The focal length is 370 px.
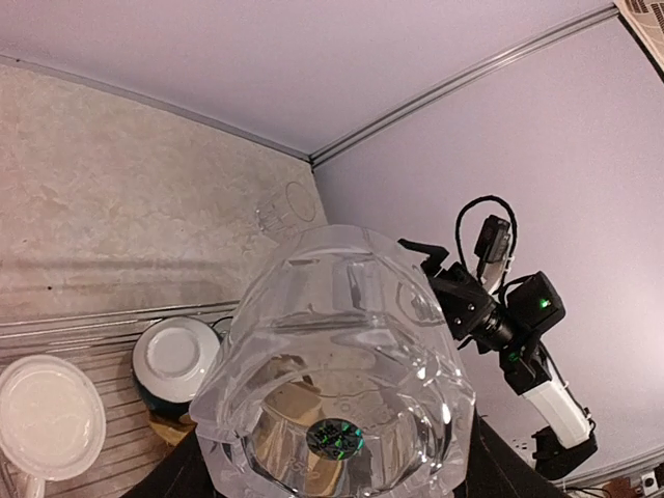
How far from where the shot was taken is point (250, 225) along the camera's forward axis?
2.206ft

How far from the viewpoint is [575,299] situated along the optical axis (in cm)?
67.7

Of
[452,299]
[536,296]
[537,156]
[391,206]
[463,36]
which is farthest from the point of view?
[391,206]

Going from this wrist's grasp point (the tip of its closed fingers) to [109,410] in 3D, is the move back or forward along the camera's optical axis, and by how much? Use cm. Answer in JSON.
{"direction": "forward", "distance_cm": 24.0}

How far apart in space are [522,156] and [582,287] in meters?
0.327

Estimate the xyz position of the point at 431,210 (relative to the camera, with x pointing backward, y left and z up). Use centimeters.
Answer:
(-86.3, -23.7, 9.5)

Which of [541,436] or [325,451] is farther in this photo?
[541,436]

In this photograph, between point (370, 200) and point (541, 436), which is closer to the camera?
point (541, 436)

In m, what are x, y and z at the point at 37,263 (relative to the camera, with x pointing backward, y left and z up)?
(-0.322, 0.335, -0.015)

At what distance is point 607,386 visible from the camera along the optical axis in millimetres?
619

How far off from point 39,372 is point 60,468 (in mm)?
76

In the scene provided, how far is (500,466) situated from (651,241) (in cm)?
83.7

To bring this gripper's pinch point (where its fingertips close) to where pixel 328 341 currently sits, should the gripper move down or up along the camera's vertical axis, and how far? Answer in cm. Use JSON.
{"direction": "up", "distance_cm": 3.1}

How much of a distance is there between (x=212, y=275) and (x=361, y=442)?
1.666 ft

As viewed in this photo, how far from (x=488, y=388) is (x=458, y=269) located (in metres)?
0.513

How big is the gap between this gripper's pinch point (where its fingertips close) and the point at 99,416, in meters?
0.256

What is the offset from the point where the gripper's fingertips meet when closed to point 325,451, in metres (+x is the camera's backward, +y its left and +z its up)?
(0.014, 0.003, 0.001)

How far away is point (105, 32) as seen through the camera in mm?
402

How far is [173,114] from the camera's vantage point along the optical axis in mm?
595

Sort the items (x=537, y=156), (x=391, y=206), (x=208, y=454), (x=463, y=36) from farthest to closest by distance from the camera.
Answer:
(x=391, y=206), (x=537, y=156), (x=463, y=36), (x=208, y=454)

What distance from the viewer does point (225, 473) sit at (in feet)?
0.252

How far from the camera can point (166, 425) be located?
0.292 metres

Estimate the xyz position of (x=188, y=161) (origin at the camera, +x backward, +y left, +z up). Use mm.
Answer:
(-592, 251, 153)

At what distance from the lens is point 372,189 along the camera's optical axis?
948mm

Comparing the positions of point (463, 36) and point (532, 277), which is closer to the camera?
point (532, 277)

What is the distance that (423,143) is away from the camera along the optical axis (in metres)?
0.876

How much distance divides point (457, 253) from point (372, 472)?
0.799 m
